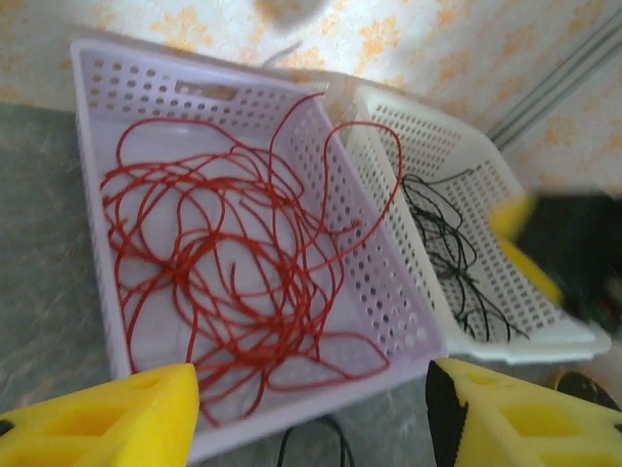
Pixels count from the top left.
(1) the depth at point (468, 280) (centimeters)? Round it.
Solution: 53cm
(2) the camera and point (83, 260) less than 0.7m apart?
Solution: yes
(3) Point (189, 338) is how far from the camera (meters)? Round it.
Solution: 0.32m
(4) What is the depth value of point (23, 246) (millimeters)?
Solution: 299mm
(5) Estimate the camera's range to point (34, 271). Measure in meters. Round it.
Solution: 0.29m
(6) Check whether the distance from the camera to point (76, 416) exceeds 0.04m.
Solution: yes
